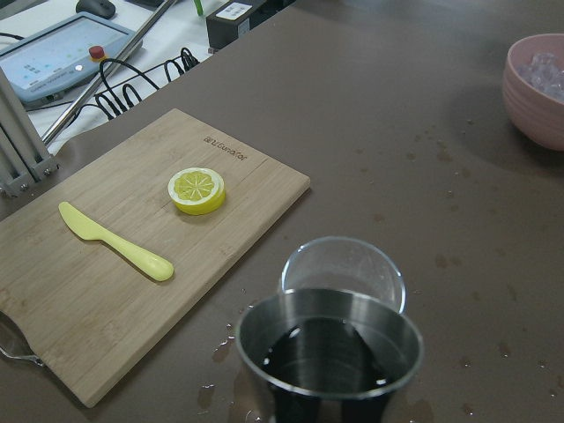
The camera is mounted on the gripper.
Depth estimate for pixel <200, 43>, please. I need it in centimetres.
The depth of pixel <200, 43> is 94.8 centimetres.
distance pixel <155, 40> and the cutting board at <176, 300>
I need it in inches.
The real-world distance between pixel <155, 40> and the cutting board at <176, 300> is approximately 30.3 inches.
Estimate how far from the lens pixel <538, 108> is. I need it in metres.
The estimated depth of pixel <538, 108> from the camera is 0.495 metres.
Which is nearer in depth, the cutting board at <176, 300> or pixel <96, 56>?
Measured from the camera, the closer of the cutting board at <176, 300> and pixel <96, 56> is the cutting board at <176, 300>.
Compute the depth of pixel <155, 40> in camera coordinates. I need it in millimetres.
The camera sees pixel <155, 40> at a depth of 957 millimetres.
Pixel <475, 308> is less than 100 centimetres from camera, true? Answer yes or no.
Yes
